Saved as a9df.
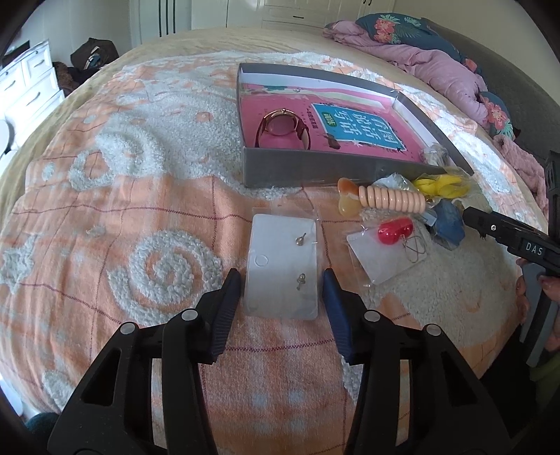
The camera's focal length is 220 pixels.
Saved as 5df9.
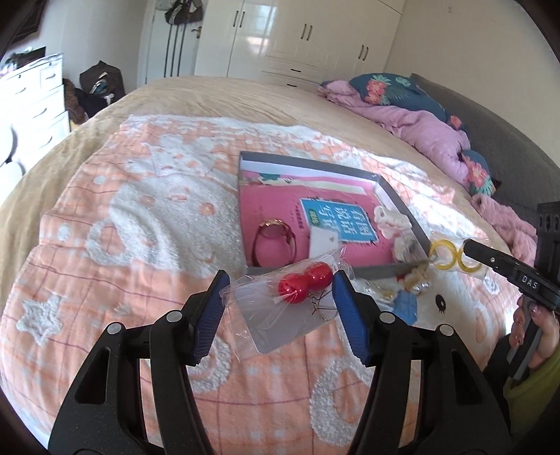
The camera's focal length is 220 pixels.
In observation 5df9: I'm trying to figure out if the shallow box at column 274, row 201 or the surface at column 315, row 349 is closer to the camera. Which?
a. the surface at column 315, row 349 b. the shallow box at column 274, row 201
a.

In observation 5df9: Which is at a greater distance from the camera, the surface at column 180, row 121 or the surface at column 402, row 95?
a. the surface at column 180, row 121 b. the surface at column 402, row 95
b.

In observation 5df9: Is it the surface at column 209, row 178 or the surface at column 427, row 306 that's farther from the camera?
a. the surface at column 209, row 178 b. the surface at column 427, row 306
a.

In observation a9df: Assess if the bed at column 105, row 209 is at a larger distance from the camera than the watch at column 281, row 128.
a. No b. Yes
a.

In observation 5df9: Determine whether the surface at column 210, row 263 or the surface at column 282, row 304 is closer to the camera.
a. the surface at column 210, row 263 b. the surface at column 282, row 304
b.

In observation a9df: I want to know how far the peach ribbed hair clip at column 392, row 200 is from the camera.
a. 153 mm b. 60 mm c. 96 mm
a.

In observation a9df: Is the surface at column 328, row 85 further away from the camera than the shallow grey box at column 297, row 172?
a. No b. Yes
b.

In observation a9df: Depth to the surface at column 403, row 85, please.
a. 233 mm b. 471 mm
b.

